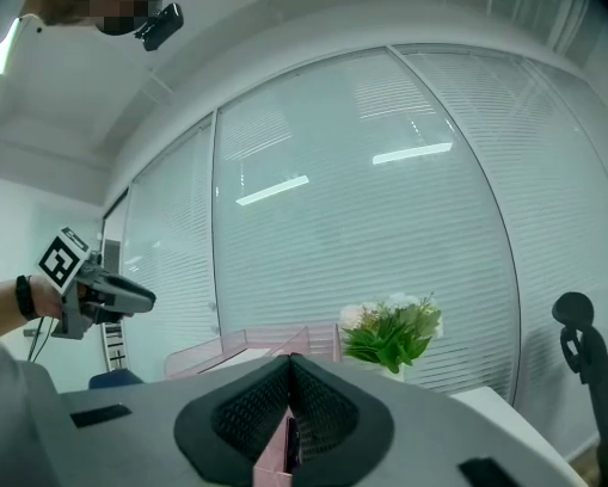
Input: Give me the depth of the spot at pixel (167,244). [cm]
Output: 86.8 centimetres
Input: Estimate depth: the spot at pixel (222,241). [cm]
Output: 72.1 centimetres
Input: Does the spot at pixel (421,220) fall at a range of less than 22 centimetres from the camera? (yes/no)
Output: No
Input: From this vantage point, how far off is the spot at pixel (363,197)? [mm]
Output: 581 millimetres
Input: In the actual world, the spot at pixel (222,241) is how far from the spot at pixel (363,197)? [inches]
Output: 22.7 inches
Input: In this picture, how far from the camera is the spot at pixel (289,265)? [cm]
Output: 60.7 centimetres
